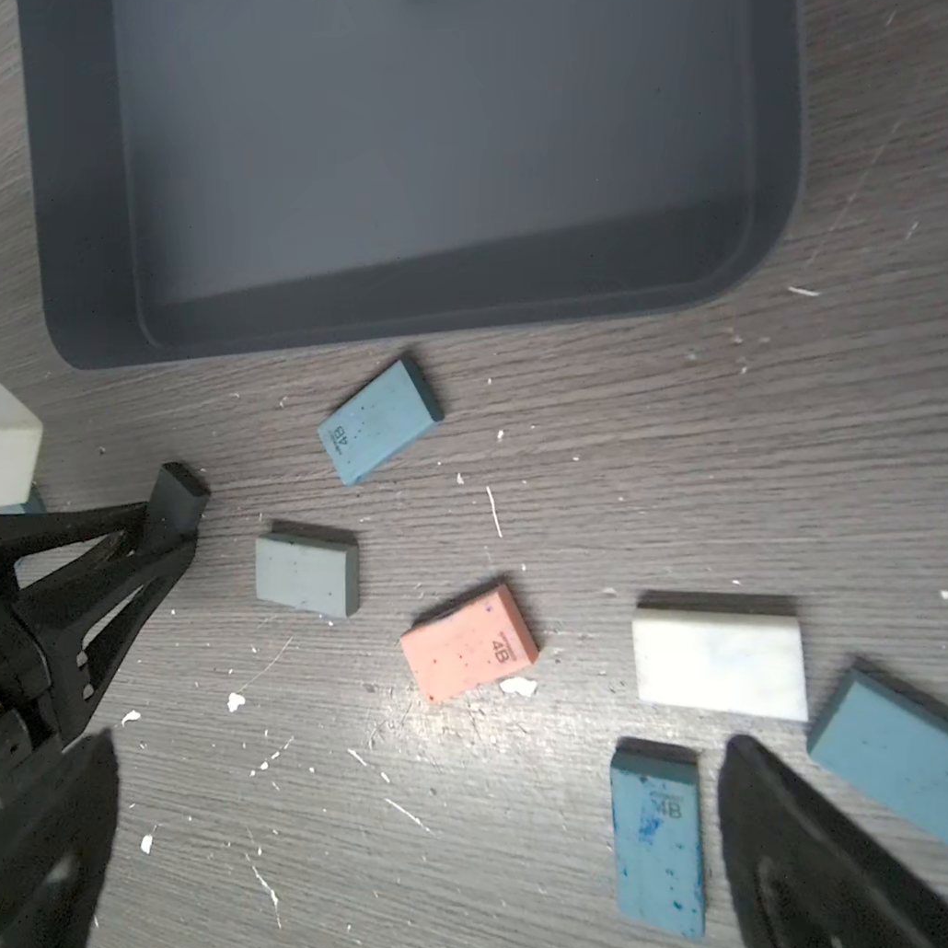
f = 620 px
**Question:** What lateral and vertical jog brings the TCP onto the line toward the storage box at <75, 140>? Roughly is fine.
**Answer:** Left: 16 cm, then up: 7 cm

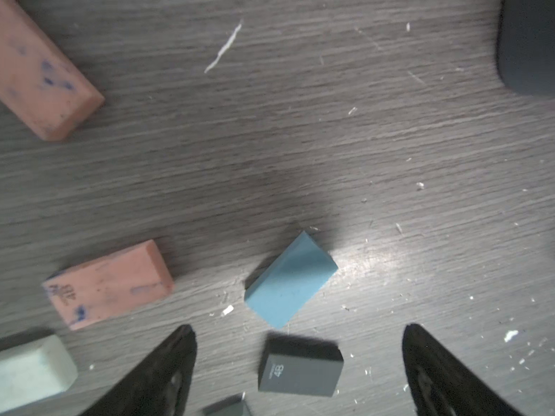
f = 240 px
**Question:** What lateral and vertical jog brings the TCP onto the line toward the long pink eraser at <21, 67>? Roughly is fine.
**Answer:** Left: 10 cm, then up: 9 cm

